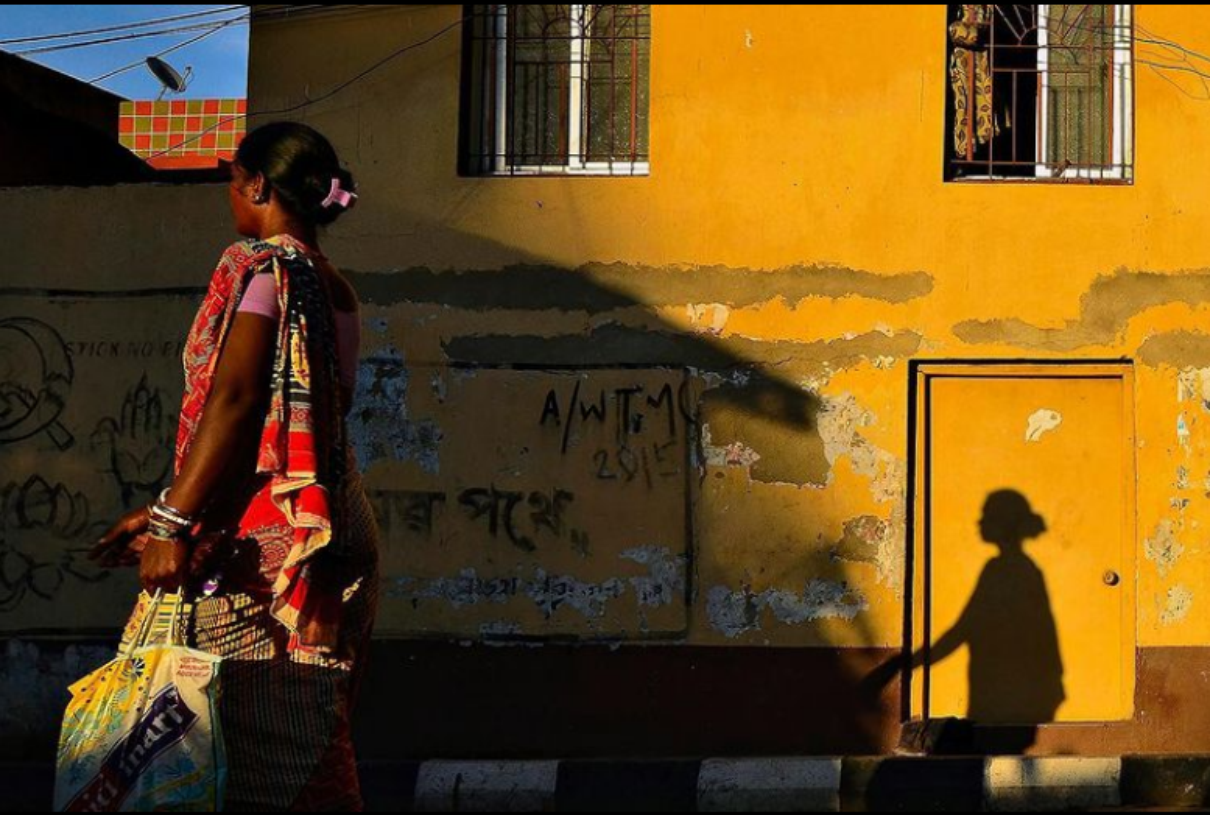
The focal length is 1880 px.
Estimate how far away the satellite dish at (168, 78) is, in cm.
1040.6
